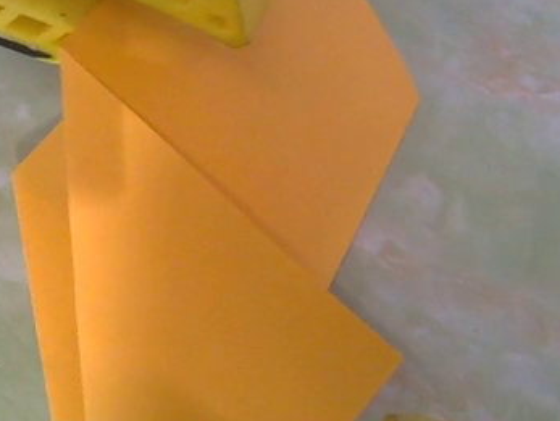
depth at the spot at (x=433, y=233): 205 mm
camera-nearest of the spot at (x=26, y=81) and the spot at (x=160, y=71): the spot at (x=160, y=71)
distance camera to the spot at (x=438, y=36): 248 mm
greater camera distance (the spot at (x=58, y=178), the spot at (x=5, y=20)): the spot at (x=58, y=178)
the spot at (x=376, y=134) depth value: 207 mm
spatial distance the spot at (x=5, y=20) to the spot at (x=376, y=134): 119 mm
